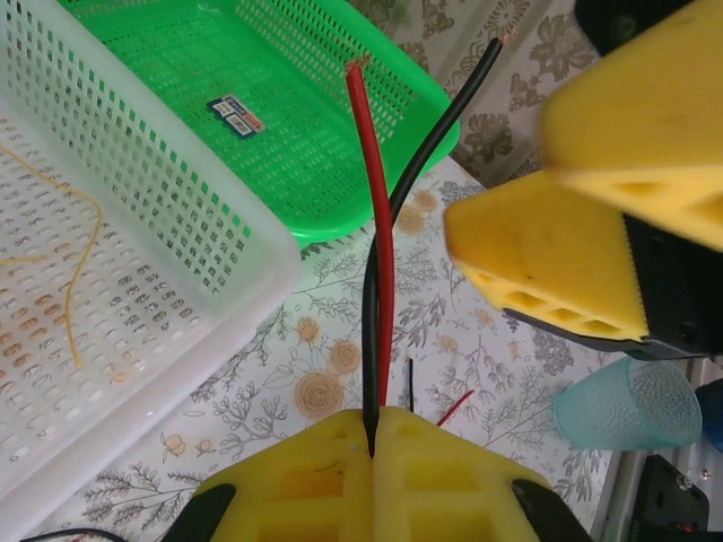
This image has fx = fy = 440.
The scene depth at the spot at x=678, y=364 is 21 inches.
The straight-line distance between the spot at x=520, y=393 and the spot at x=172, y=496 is 12 inches.
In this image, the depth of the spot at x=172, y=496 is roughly 11 inches.
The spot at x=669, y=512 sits 16 inches from the camera.
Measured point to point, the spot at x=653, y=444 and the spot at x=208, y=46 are 22 inches apart.
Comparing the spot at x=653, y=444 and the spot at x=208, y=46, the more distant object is the spot at x=208, y=46.
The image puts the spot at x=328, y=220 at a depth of 12 inches.
